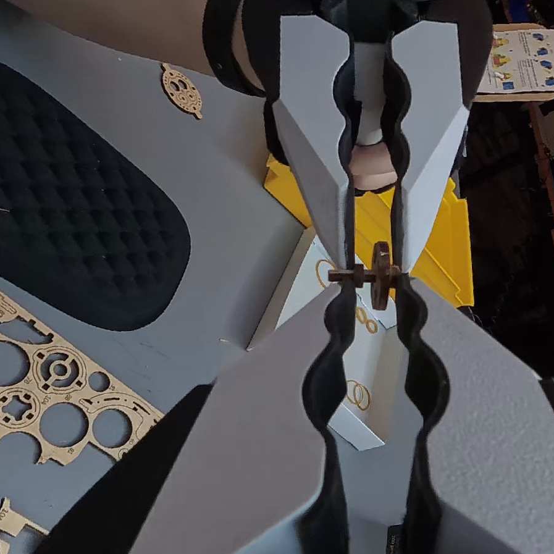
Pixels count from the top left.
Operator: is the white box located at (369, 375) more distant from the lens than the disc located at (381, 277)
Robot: yes
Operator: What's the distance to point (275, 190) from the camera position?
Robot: approx. 54.0 centimeters
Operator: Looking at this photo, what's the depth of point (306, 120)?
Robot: approx. 16.8 centimeters
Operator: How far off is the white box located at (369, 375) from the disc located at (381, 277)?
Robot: approx. 42.9 centimeters
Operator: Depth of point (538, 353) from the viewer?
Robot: approx. 220.2 centimeters
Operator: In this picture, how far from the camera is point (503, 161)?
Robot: approx. 314.4 centimeters
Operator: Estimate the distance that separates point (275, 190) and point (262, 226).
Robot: approx. 4.6 centimeters
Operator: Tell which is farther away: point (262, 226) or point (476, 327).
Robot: point (262, 226)
